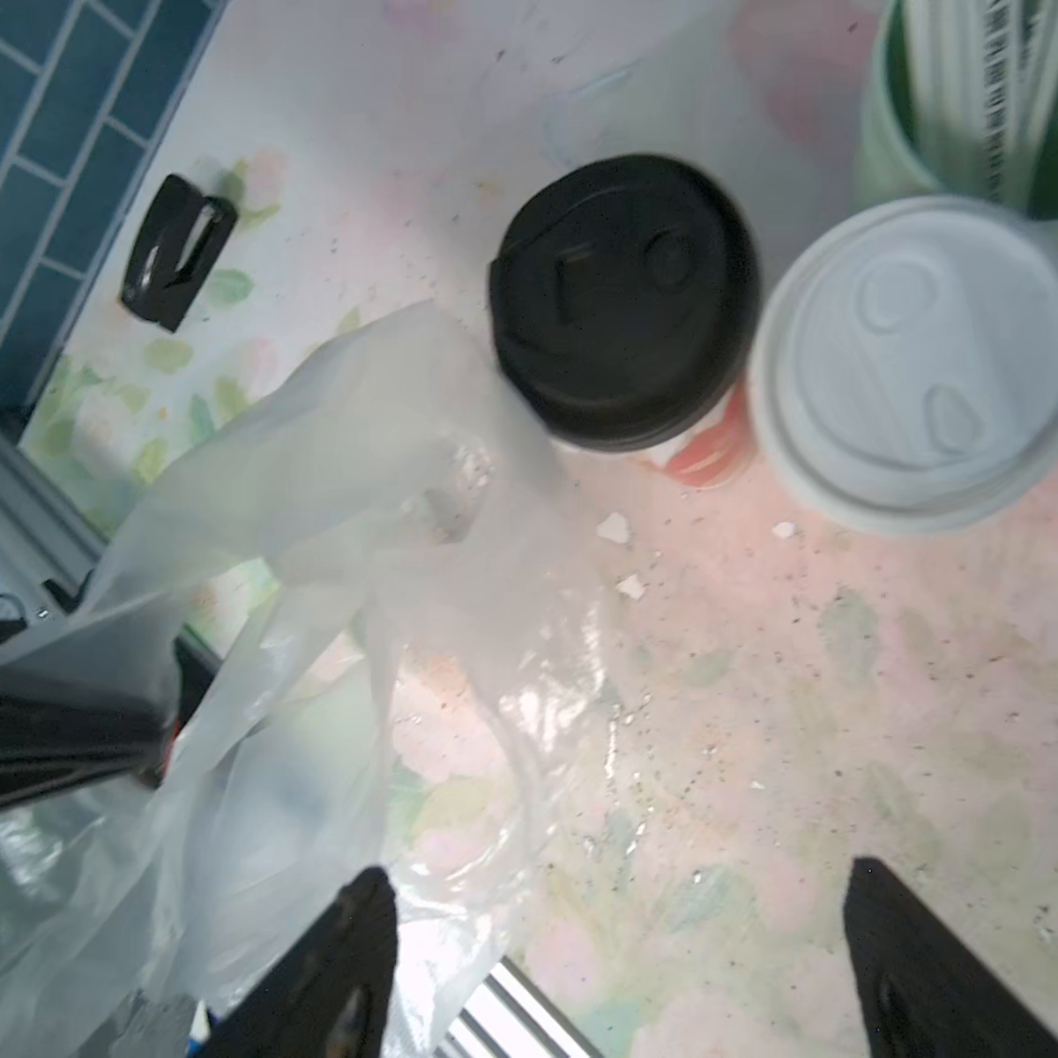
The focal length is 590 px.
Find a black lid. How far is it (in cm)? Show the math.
Position in the image: (622, 270)
Edges: (518, 387), (736, 211)
Apparent span = √((736 - 518)² + (387 - 211)²) = 280 px
Actual span ≈ 8.2 cm
Depth = focal length · actual span / apparent span = 590 · 8.2 / 280 = 17.3 cm
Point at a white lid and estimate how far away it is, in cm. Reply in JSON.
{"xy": [922, 372], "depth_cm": 16.0}
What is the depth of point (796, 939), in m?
0.336
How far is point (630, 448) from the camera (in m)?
0.194
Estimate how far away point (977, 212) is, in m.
0.160
